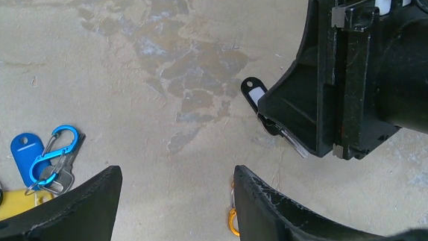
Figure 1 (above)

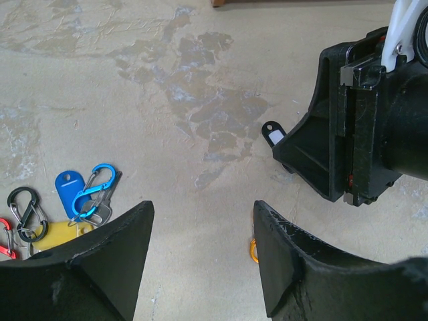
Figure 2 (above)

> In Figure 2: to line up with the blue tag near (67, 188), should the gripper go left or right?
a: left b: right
a
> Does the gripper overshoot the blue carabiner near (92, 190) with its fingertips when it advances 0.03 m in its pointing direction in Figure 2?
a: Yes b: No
b
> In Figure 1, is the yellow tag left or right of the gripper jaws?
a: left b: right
a
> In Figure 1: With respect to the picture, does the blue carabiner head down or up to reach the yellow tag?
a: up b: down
b
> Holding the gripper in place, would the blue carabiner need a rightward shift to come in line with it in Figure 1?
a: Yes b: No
a
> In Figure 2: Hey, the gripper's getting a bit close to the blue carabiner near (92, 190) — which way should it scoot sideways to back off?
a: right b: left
a
